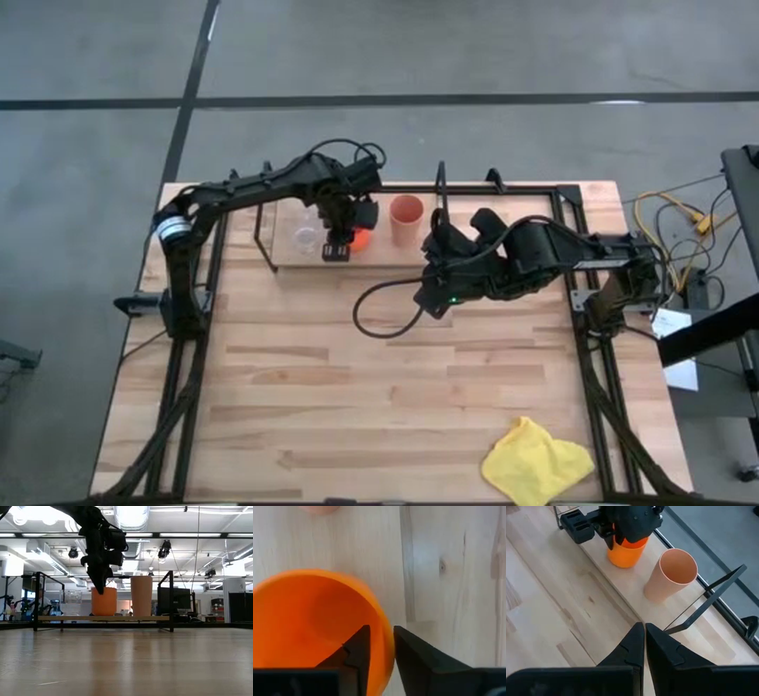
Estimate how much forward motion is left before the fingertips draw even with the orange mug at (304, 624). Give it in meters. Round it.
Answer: About 0.03 m.
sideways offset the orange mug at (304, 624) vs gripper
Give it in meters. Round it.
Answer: Left 0.06 m.
